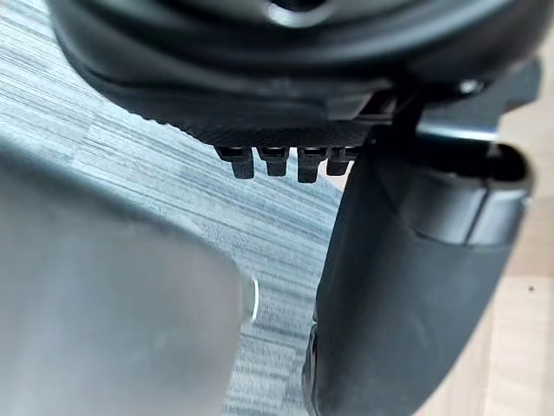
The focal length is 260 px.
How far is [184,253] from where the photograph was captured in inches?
3.57

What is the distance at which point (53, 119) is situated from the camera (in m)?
0.415

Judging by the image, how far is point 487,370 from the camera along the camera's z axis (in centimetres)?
60.6

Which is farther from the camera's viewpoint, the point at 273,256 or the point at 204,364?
the point at 273,256

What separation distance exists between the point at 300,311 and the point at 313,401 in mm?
492

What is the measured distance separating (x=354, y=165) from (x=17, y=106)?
582 millimetres

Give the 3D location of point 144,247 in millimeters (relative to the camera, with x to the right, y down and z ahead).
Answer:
(-44, 8, 79)

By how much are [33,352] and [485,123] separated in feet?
0.427

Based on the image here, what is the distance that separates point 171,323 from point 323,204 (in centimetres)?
50.6

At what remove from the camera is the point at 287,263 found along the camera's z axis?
0.543m

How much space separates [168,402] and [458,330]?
116 millimetres

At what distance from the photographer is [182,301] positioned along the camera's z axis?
10.3cm

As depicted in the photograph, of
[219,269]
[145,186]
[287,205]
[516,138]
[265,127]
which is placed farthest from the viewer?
[287,205]

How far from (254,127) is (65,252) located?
0.056 metres

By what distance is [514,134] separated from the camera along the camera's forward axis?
286 mm

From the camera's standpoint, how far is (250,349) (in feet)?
1.614

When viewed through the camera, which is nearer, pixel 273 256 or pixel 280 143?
pixel 280 143

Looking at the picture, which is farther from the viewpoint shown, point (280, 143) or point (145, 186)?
point (145, 186)

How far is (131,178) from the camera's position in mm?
450

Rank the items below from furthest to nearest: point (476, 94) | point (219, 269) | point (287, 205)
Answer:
point (287, 205) > point (219, 269) > point (476, 94)

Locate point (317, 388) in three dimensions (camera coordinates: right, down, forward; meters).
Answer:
(0.007, 0.044, 0.069)

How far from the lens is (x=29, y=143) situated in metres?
0.399

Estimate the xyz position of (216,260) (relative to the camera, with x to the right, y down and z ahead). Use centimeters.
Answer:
(-3.0, 1.6, 10.8)
